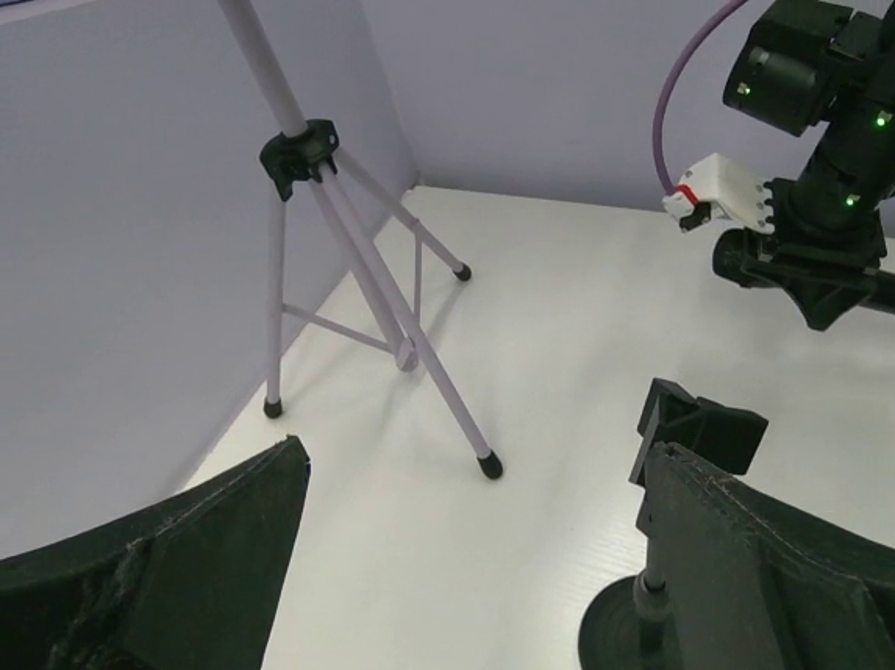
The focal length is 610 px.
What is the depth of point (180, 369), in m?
0.626
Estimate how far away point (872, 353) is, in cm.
59.3
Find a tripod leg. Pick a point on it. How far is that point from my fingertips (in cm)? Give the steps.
Where the fingertips would meet: at (477, 459), depth ≈ 14.9 cm
Tripod leg: at (335, 203), depth ≈ 47.2 cm
Ahead = object depth - fingertip depth = 47.2 - 14.9 = 32.3 cm
Right of the fingertips ≈ -12.4 cm
Down from the fingertips ≈ -15.7 cm
Total distance = sqrt(ahead^2 + right^2 + down^2) = sqrt(32.3^2 + (-12.4)^2 + (-15.7)^2) = 38.0 cm
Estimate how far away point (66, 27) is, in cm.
47.5
